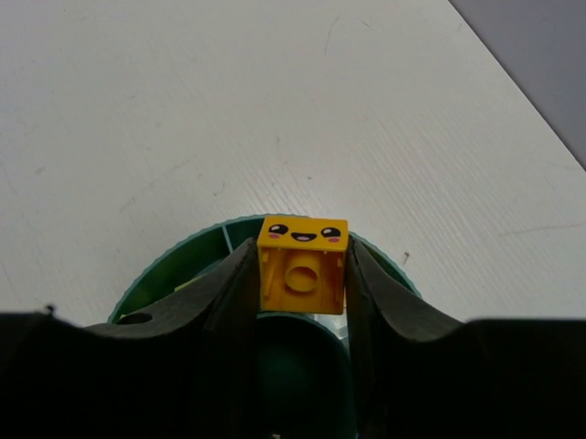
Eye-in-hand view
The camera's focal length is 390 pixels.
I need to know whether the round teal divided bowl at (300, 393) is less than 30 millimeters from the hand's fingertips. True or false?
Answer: false
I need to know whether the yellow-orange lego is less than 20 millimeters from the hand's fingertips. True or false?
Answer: true
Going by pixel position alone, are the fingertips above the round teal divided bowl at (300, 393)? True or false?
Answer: true
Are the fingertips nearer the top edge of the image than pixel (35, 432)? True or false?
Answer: true
